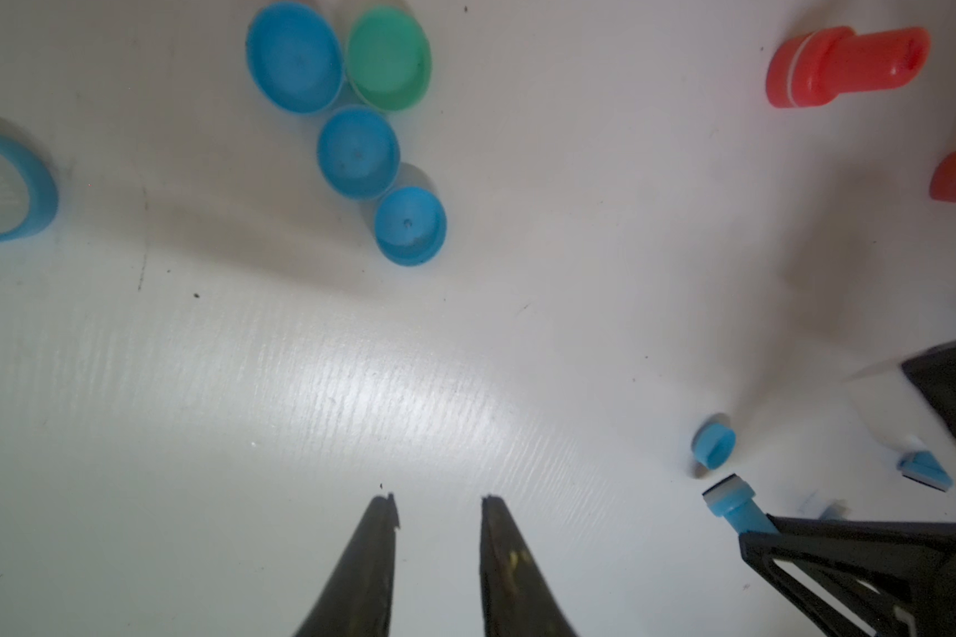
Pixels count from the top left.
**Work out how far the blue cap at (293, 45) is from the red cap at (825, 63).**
It's about 7.7 inches.

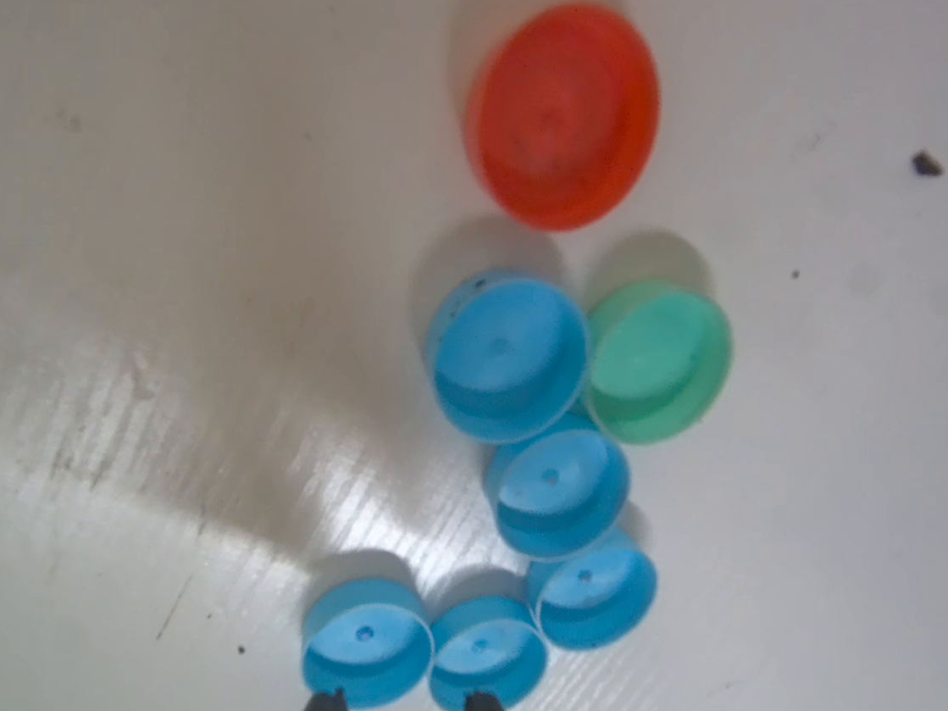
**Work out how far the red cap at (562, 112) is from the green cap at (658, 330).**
It's about 1.5 inches.

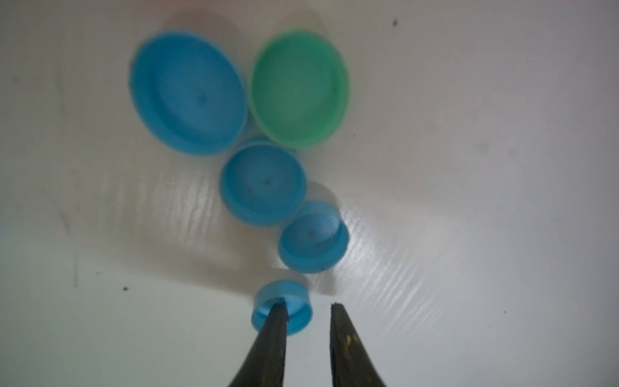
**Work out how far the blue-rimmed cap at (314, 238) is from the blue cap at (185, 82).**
It's about 2.4 inches.

